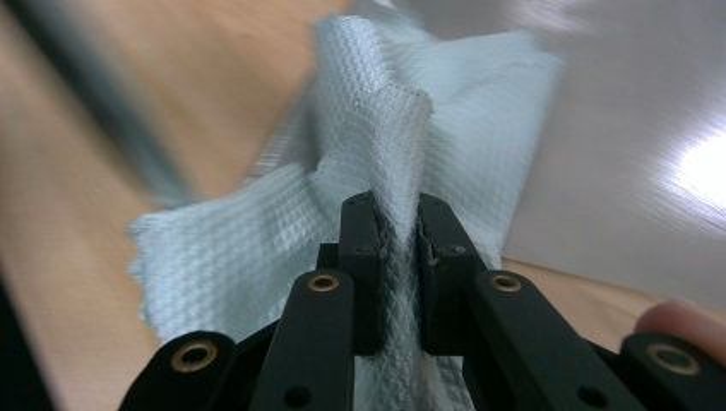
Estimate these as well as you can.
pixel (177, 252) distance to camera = 96 millimetres
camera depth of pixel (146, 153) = 145 millimetres
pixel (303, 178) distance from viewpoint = 121 millimetres
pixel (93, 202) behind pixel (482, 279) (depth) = 62 millimetres
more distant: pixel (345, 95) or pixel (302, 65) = Pixel (302, 65)
